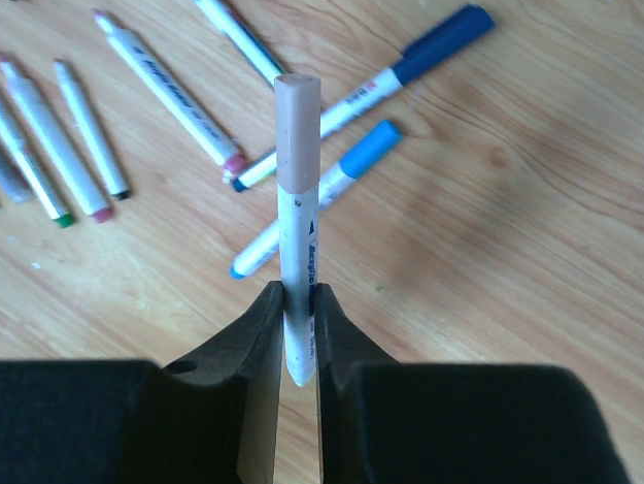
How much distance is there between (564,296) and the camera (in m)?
0.196

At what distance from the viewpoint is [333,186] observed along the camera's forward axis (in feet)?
0.649

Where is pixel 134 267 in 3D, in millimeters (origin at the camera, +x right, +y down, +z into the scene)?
(-126, 17, 266)

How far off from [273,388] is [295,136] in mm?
67

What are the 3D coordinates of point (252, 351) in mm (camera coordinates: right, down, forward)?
(-15, 23, 85)

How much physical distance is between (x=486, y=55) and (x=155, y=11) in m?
0.164

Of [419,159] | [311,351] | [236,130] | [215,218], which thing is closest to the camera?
[311,351]

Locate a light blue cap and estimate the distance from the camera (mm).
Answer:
[368, 149], 188 mm

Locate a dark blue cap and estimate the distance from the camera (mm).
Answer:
(444, 37), 164 mm

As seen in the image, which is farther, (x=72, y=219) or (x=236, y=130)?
(x=72, y=219)

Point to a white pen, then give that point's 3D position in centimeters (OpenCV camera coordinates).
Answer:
(301, 254), at (-0.7, 0.4, 13.0)

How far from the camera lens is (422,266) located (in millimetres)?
211

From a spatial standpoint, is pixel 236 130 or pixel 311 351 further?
pixel 236 130

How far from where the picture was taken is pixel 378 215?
0.682 ft

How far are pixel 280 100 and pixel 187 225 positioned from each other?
16.0 cm

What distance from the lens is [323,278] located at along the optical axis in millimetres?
230

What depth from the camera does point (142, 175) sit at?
0.239 metres

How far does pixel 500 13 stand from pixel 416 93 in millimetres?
44

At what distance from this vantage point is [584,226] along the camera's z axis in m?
0.183

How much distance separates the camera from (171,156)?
23.0 cm
